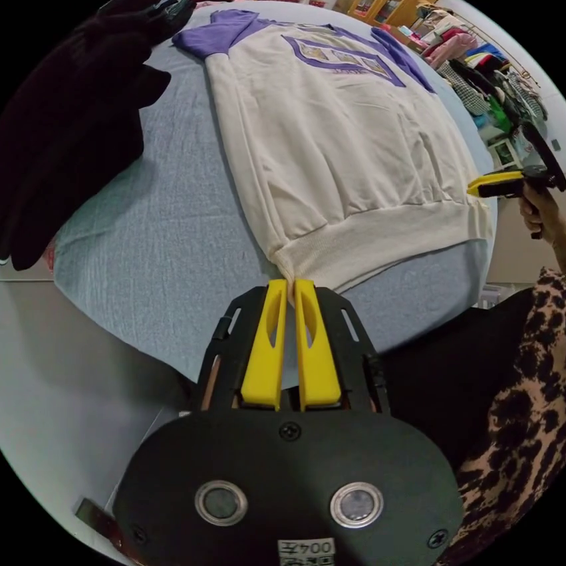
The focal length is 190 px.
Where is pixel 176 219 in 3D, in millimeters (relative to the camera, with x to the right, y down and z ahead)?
(-104, -62, 160)

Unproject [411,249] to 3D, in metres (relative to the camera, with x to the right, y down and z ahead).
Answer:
(0.158, -0.042, 0.196)

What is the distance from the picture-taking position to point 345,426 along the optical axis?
45 mm

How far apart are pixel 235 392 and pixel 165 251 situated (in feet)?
0.50

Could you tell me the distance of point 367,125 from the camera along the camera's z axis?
18.2 centimetres

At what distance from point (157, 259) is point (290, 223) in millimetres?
132

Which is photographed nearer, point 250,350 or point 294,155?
point 250,350

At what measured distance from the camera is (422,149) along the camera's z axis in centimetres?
18.9

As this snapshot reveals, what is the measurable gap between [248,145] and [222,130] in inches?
1.64

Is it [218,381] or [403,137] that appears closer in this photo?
[218,381]

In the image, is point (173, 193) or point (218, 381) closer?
point (218, 381)

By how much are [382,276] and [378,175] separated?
0.12 m

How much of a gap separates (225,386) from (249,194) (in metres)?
0.15

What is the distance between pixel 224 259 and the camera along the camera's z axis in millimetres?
168

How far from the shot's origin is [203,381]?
0.06 m

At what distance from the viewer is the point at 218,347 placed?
3.02 inches

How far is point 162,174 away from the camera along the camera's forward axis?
155 millimetres

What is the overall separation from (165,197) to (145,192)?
0.03m

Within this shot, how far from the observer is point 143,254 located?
0.507 ft

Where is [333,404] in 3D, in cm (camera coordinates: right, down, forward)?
(1.8, 4.5, 5.9)

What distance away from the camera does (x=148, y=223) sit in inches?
6.08
